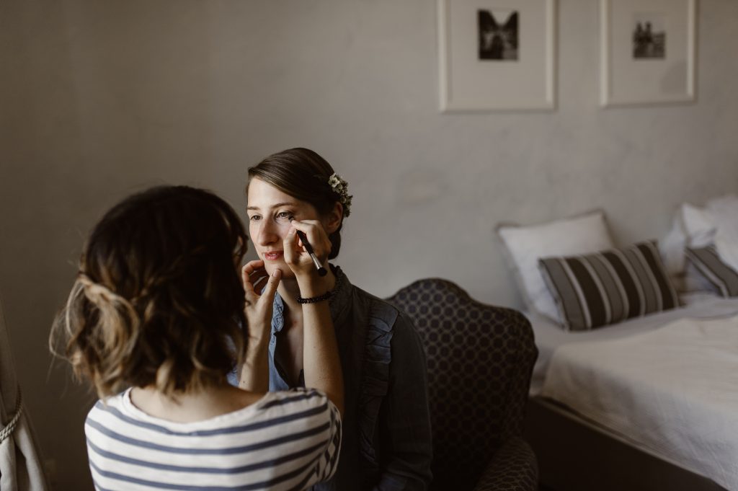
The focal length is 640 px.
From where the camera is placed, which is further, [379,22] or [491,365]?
[379,22]

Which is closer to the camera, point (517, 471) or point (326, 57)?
point (517, 471)

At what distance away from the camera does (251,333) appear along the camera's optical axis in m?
1.18

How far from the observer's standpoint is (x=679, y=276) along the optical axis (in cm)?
328

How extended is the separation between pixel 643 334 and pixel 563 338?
0.98 ft

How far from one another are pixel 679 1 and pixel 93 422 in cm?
336

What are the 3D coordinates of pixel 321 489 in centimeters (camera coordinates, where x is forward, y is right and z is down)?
(131, -10, 50)

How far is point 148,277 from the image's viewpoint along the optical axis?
0.85m

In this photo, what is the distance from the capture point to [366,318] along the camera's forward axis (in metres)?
1.39

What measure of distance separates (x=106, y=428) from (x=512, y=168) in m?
2.29

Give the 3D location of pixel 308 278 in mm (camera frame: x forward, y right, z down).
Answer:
(1136, -107, 59)

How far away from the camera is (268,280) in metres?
1.27

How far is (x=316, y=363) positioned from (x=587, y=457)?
1.49 meters

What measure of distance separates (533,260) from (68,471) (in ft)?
6.63

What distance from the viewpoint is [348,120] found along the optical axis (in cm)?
249

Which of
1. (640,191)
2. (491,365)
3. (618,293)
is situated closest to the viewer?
(491,365)

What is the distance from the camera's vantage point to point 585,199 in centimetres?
312

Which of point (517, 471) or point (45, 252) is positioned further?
point (45, 252)

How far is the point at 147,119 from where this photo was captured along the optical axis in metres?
2.18

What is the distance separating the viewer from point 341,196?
140 cm

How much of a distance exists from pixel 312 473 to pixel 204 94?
1.63m

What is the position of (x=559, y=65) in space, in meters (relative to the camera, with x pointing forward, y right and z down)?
(2.95, 0.88, -0.83)

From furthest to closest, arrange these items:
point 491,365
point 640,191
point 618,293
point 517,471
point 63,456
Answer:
point 640,191, point 618,293, point 63,456, point 491,365, point 517,471
